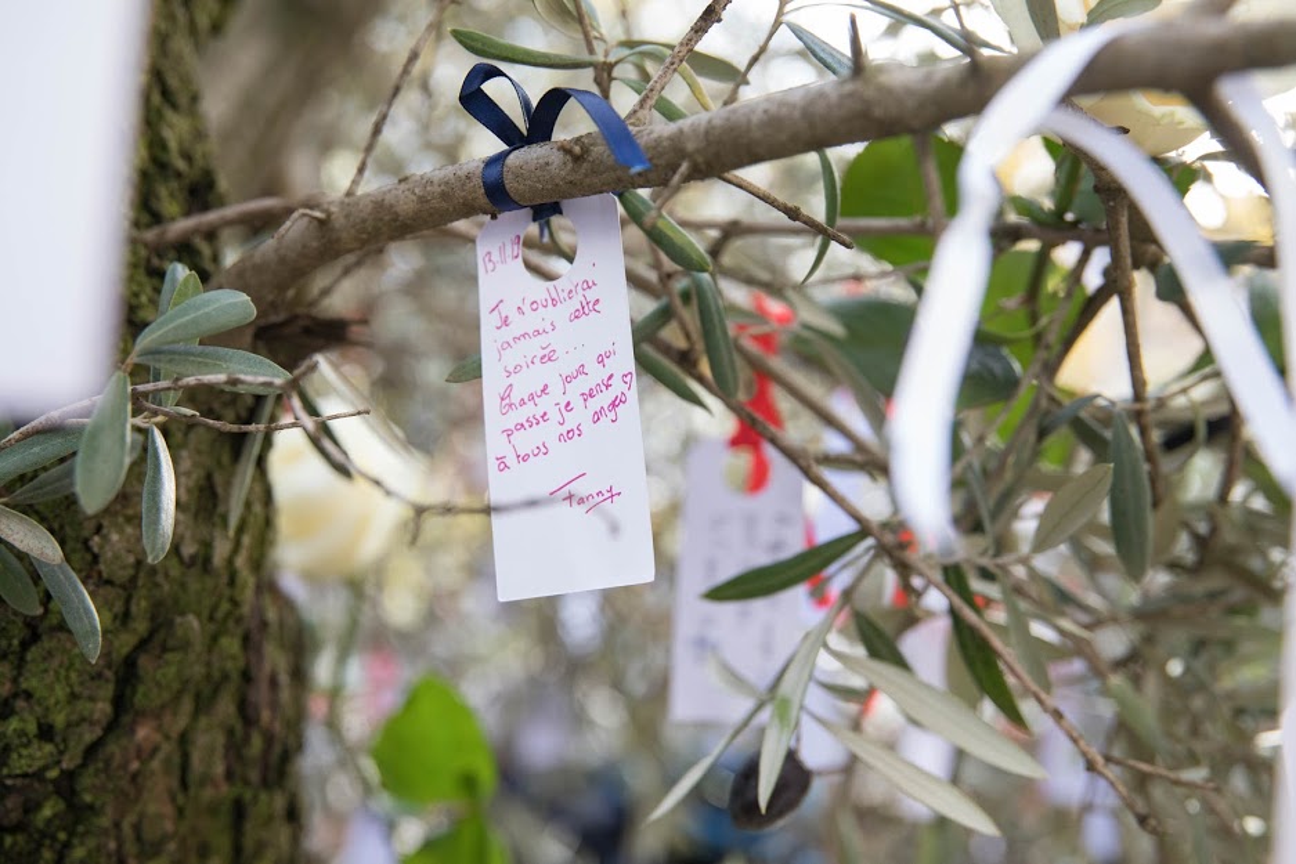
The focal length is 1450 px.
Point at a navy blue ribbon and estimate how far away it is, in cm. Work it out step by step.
Position in the image: (540, 130)
Opposite edges: (459, 104), (642, 149)
Size in pixels = sqrt((642 - 459)^2 + (149 - 104)^2) = 188 px
Actual size ≈ 4.4 cm
Depth = focal length * actual size / size in pixels = 1450 * 4.4 / 188 = 33.9 cm
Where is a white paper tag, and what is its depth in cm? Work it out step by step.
Position in the image: (563, 414)
Opposite edges: (563, 203), (571, 590)
Size in pixels = sqrt((571 - 563)^2 + (590 - 203)^2) = 387 px
Actual size ≈ 9.3 cm
Depth = focal length * actual size / size in pixels = 1450 * 9.3 / 387 = 34.8 cm
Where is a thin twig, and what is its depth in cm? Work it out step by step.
Position in the image: (935, 581)
Opposite edges: (657, 340), (1163, 830)
Size in pixels = sqrt((1163 - 657)^2 + (830 - 340)^2) = 704 px
Actual size ≈ 18.5 cm
Depth = focal length * actual size / size in pixels = 1450 * 18.5 / 704 = 38.1 cm
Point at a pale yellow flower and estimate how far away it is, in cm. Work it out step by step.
Position in the image: (339, 502)
Opposite edges: (309, 577), (372, 418)
Size in pixels = sqrt((372 - 309)^2 + (577 - 418)^2) = 171 px
Actual size ≈ 6.7 cm
Depth = focal length * actual size / size in pixels = 1450 * 6.7 / 171 = 56.8 cm
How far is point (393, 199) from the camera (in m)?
0.35
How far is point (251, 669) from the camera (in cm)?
45.0
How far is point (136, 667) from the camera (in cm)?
39.6
